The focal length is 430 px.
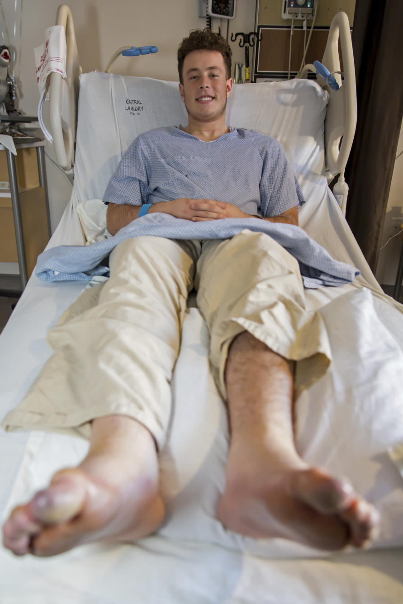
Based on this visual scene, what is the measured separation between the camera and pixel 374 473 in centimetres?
56

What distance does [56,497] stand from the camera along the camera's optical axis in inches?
16.0

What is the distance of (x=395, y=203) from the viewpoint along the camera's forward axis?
2.27m

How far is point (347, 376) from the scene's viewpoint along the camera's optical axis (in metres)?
0.68

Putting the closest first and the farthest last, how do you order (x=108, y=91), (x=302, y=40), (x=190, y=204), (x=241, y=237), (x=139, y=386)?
1. (x=139, y=386)
2. (x=241, y=237)
3. (x=190, y=204)
4. (x=108, y=91)
5. (x=302, y=40)

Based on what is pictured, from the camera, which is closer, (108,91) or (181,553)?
(181,553)

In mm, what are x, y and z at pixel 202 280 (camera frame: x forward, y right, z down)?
(1024, 3, -51)

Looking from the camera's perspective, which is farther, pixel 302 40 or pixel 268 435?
pixel 302 40

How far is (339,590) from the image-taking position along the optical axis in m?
0.50

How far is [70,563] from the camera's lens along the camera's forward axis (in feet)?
1.72

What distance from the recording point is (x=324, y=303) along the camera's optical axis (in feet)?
3.54

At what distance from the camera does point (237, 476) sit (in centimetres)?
54

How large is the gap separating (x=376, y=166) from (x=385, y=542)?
67.1 inches

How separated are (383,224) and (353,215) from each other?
141mm

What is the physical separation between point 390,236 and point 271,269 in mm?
1719

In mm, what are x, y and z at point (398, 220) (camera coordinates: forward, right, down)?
(2300, 1050, -433)

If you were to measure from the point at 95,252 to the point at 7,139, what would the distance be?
892 mm

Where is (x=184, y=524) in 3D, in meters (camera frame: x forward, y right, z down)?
(0.56, -0.02, 0.29)

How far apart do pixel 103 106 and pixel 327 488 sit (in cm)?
165

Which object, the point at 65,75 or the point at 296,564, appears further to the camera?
the point at 65,75

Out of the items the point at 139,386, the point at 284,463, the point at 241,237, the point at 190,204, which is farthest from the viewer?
the point at 190,204

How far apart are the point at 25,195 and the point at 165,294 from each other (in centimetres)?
141

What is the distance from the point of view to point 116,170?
1508 millimetres
